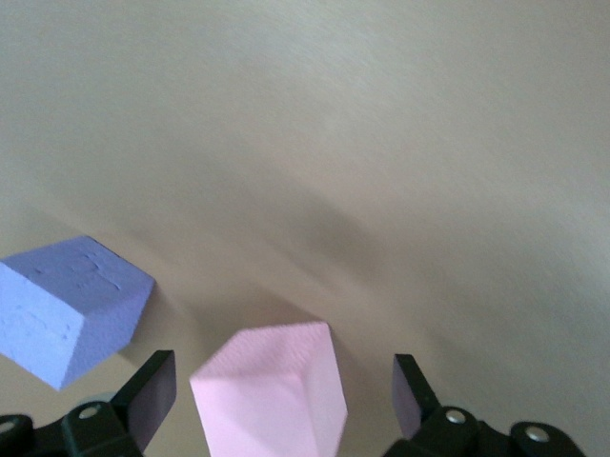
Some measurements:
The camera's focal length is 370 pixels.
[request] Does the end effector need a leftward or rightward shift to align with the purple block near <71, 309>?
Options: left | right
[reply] left
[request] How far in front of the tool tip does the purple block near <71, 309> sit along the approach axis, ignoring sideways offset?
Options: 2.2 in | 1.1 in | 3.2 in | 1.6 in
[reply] 1.1 in
